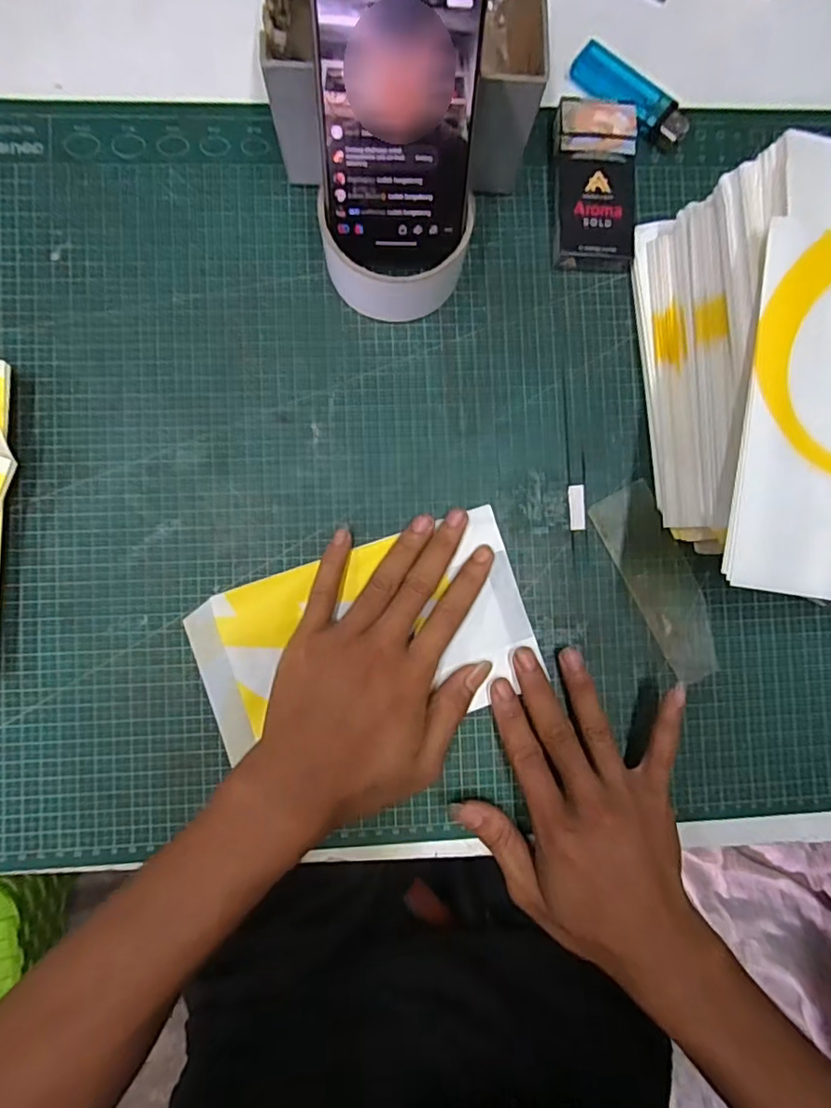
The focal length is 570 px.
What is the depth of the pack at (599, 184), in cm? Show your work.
Opposite edges: (596, 100), (591, 270)
Real size ≈ 10.5 cm
Size in the image = √((596 − 591)² + (270 − 100)²) = 170 px
Distance = focal length × real size / size in the image = 570 × 10.5 / 170 = 35.2 cm
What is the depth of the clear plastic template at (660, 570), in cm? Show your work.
Opposite edges: (614, 492), (711, 676)
Real size ≈ 12.8 cm
Size in the image = √((711 − 614)² + (676 − 492)²) = 208 px
Distance = focal length × real size / size in the image = 570 × 12.8 / 208 = 35.1 cm
